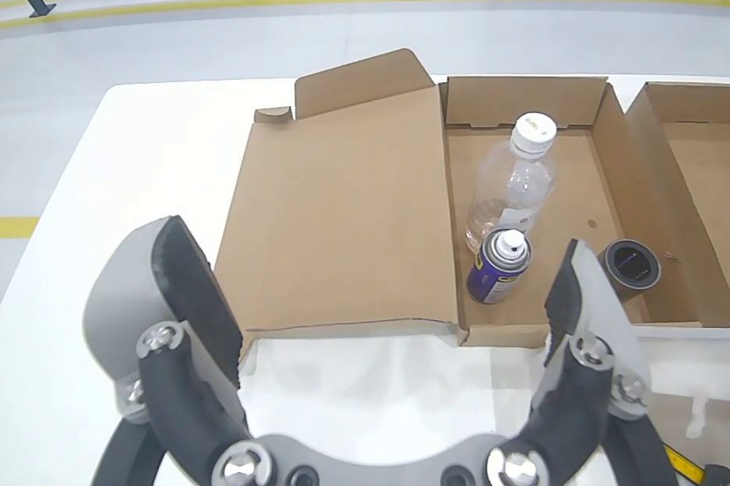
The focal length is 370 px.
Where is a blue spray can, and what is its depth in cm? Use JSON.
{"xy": [502, 260], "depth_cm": 31.4}
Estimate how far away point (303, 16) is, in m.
2.08
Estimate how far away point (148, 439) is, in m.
0.08
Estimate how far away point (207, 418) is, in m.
0.07
